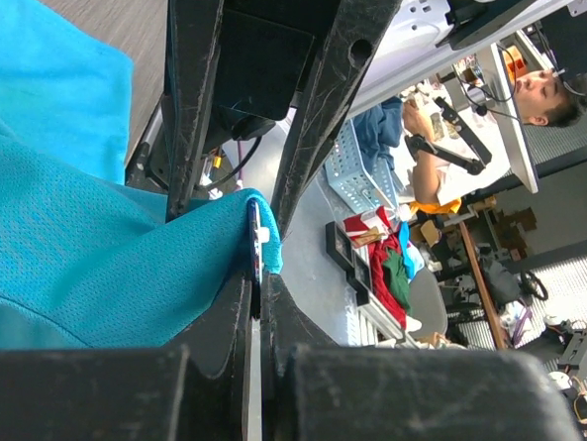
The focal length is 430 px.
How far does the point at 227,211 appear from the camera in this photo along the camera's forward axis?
0.468ft

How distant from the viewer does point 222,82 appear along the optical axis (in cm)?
19.7

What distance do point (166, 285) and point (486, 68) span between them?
1.02 metres

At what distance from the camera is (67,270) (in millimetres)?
147

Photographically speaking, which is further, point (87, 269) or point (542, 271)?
point (542, 271)

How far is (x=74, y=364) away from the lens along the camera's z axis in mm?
32

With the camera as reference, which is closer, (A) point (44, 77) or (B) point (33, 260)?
(B) point (33, 260)

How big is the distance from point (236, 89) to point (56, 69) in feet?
0.94

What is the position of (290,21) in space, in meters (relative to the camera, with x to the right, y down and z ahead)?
(-0.001, -0.080, 0.172)

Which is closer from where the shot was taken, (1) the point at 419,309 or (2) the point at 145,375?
(2) the point at 145,375

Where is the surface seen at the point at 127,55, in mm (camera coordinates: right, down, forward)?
(-201, -200, 501)

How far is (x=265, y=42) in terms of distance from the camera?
7.05 inches

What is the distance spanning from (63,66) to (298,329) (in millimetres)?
416

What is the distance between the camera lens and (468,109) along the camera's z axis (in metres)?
1.01

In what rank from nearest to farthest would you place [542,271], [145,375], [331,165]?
[145,375] < [331,165] < [542,271]

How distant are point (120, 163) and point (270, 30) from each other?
0.29 metres

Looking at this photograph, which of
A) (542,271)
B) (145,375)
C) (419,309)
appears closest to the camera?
(145,375)

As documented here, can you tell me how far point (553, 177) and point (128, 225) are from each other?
5172 mm

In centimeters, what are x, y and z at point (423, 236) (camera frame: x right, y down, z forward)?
(133.3, 16.6, 454.1)

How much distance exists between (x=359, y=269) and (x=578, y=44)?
0.61 meters

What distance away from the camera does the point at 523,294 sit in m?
3.29

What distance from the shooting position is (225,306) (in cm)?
10.2

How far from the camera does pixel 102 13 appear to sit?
0.49m
